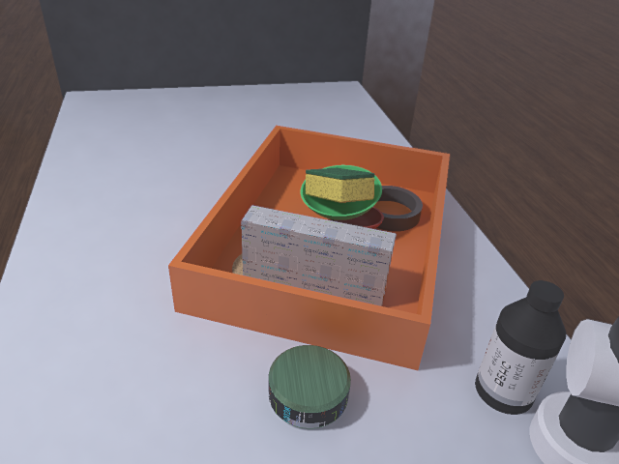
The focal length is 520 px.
[request] If you stretched a string from the can at (309, 386) straight to the sponge at (339, 185), how long would it be? I need it in centimeters. Digits only.
[reply] 28
[request] In terms of distance to the camera, which is greater: the can at (309, 386) or the sponge at (339, 185)?
[reply] sponge
[request] If you measured straight from the bottle at (522, 350) to the point at (409, 182) with a ruler, what would you get? I need it in centimeters. Digits only.
[reply] 45
